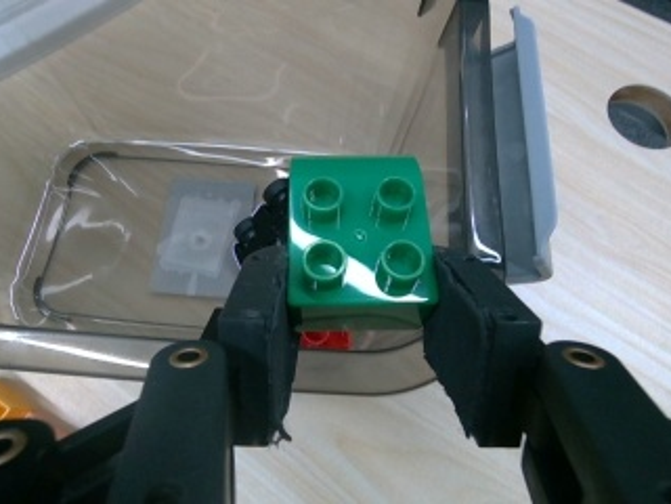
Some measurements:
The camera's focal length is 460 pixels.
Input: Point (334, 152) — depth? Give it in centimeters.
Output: 28.1 centimeters
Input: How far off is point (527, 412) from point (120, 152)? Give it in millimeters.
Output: 271 millimeters
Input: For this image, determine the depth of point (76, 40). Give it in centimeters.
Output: 30.6 centimeters
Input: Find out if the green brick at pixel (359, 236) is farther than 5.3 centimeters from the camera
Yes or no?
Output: Yes
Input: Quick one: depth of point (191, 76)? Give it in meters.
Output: 0.297 meters
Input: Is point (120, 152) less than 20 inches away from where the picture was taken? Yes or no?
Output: Yes
